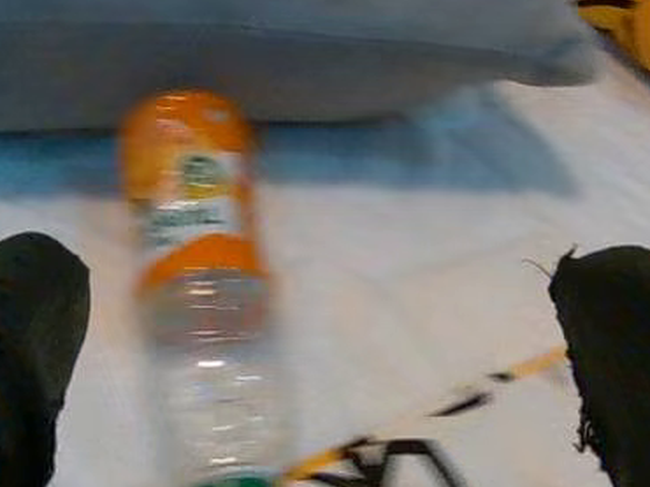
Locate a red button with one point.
not in the image

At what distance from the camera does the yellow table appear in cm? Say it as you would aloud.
no yellow table in this image

